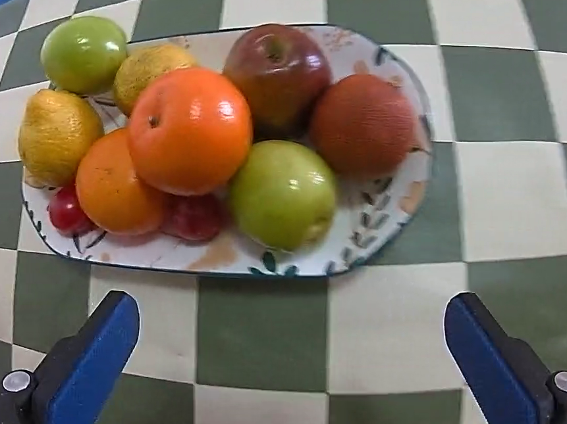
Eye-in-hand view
If the robot finishes with the brown round fruit seen at 364,125 and moves on to the lemon, is its sideways motion in the image to the left or right?
[1] left
[2] right
[1] left

If the picture were rotated 90 degrees clockwise, would the brown round fruit seen at 364,125 appear below or above the lemon?
[1] above
[2] below
[2] below

